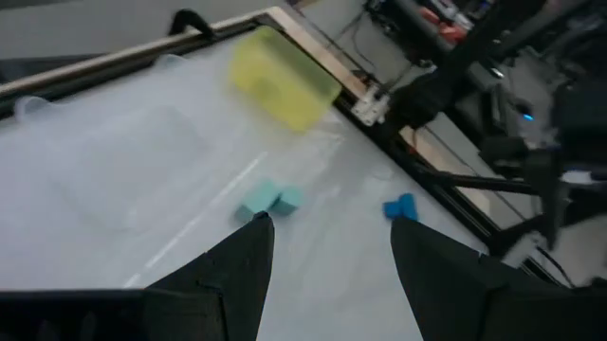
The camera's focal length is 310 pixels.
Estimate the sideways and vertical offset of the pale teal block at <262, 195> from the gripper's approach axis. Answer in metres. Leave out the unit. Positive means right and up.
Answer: -0.070, -0.112
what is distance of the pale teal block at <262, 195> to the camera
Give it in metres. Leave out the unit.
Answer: 0.408
